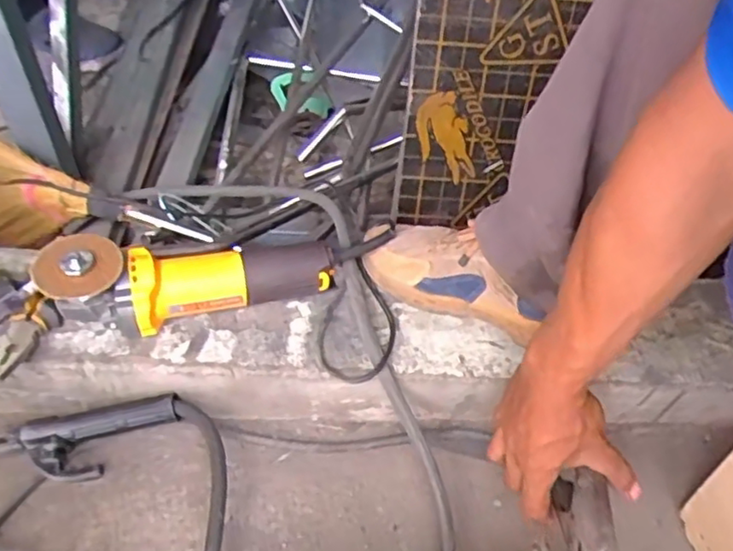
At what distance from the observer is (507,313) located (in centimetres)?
63.2

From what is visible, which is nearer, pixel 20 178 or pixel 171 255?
pixel 171 255

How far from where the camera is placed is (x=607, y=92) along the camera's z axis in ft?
1.397

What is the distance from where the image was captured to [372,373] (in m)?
0.621

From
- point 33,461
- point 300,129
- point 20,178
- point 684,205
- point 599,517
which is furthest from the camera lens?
point 300,129

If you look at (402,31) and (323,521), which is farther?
(402,31)

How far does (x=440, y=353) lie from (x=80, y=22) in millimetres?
1219

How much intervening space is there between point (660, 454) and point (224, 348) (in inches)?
19.02

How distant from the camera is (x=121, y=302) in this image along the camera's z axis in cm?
58.7

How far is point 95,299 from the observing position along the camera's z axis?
1.899 ft

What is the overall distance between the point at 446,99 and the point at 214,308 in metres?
0.326

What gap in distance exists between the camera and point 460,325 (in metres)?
0.679

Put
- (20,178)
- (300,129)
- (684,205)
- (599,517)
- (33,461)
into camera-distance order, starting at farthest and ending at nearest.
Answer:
(300,129) → (20,178) → (33,461) → (599,517) → (684,205)

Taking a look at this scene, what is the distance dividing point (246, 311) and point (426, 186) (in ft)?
0.831

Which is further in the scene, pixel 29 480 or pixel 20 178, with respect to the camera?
pixel 20 178

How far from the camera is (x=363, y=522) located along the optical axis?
2.100 feet

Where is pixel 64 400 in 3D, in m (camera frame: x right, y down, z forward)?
(-0.313, 0.129, 0.664)

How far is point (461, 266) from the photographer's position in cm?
64.0

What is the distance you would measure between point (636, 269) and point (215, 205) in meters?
0.724

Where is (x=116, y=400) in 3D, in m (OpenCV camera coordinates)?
(-0.257, 0.128, 0.660)

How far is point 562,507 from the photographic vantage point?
0.549 metres

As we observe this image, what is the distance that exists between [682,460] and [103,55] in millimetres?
1416

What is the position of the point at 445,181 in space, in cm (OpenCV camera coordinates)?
(9.2, -10.9, 74.6)
